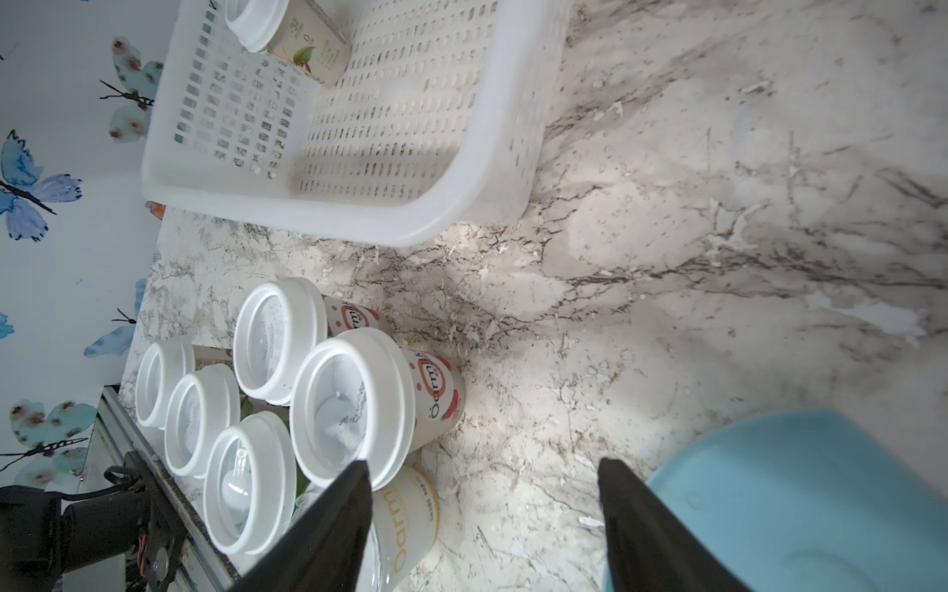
Sideways direction for the yogurt jar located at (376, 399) to reach alignment with the gripper, in image terms: right.
Decreasing the gripper's distance from the white perforated basket located at (396, 153) requires a lateral move to the left.
Pushing the yogurt jar to the white perforated basket located at (396, 153) moves it, in depth from the camera, farther
In image terms, the vertical direction the yogurt jar must move to reach the white perforated basket located at (396, 153) is up.
